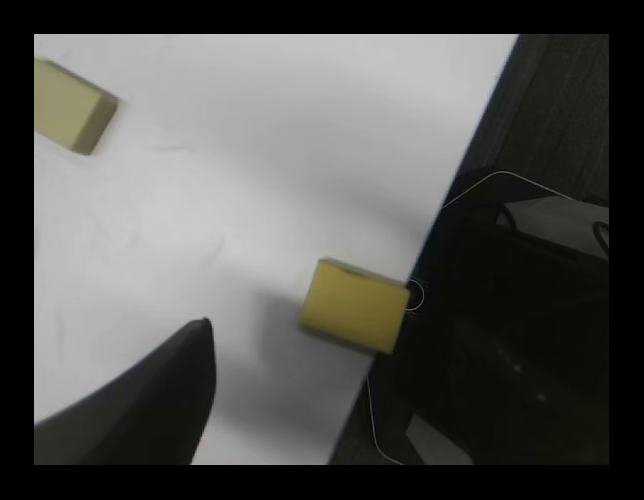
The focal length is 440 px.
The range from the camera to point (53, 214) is 15.4 cm.
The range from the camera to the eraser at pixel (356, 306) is 14.1 cm.
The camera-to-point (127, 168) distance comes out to 15.3 cm.
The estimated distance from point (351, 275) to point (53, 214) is 10.5 cm.
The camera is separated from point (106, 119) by 15.2 cm.
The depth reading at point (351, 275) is 14.2 cm.
